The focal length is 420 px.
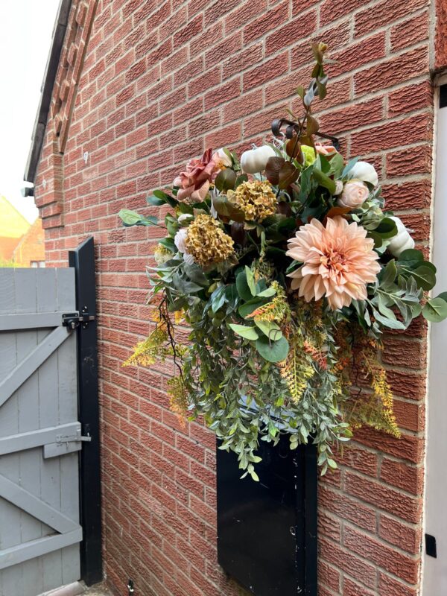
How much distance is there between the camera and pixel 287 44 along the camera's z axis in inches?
53.4

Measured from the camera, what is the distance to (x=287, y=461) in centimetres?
125

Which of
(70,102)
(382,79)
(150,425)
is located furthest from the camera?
(70,102)

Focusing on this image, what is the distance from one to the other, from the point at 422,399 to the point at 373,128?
2.35 ft

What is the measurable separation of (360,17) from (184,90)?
37.1 inches

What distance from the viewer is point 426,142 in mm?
1009

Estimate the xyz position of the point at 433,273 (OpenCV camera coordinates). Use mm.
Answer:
(451, -52, 893)

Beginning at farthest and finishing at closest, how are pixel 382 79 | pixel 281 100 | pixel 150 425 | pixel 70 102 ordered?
pixel 70 102
pixel 150 425
pixel 281 100
pixel 382 79

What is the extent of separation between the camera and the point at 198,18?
1756 millimetres

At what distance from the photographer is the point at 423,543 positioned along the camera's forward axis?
1060 millimetres

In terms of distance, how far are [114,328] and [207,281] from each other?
1.82 metres

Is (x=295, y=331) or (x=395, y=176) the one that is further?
(x=395, y=176)

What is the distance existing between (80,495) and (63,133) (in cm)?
259

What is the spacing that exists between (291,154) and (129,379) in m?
1.91

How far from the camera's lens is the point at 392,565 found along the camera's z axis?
1101 mm

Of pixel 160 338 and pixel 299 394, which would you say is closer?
pixel 299 394

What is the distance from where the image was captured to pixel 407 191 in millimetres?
1044

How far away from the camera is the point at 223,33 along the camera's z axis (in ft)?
5.32

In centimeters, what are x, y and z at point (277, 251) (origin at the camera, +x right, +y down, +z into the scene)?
(11, -10, 85)

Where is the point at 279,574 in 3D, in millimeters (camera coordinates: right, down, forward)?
(178, 872, 1316)

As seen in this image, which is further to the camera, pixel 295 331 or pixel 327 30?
pixel 327 30

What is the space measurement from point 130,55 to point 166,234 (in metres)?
1.11

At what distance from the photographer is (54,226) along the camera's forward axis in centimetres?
342
